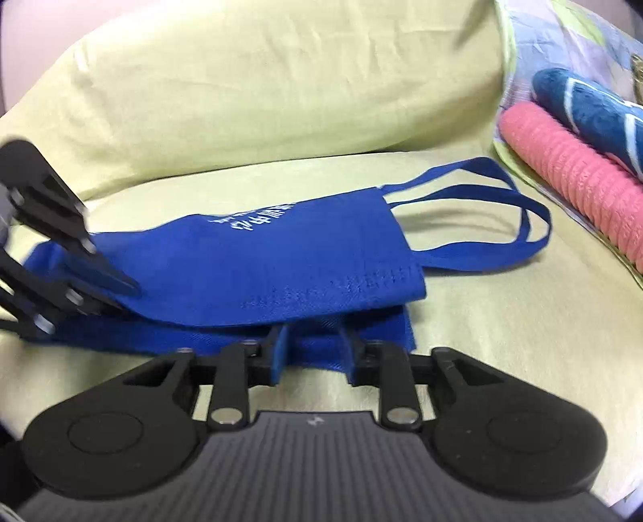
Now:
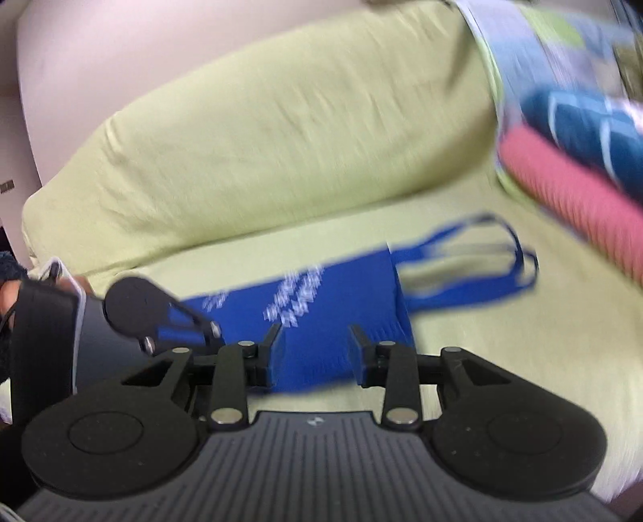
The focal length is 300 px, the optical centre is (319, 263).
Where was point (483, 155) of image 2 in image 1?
[482, 122]
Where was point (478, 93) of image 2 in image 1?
[489, 57]
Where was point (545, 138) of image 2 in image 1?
[556, 117]
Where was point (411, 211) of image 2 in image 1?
[396, 163]
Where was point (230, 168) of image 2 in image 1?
[197, 95]
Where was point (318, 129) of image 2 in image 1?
[303, 62]
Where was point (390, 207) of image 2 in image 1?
[371, 156]
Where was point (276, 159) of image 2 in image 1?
[250, 89]
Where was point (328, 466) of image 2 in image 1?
on the gripper
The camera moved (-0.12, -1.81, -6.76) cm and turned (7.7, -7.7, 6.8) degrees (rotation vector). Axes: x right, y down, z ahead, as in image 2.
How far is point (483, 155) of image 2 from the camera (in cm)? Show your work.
Match in image 1: (482, 122)
Lens distortion: too large to triangulate
Depth ≈ 48.7 cm
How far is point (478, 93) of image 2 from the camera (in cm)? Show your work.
Match in image 1: (489, 57)
Lens distortion: too large to triangulate
Depth ≈ 41.1 cm
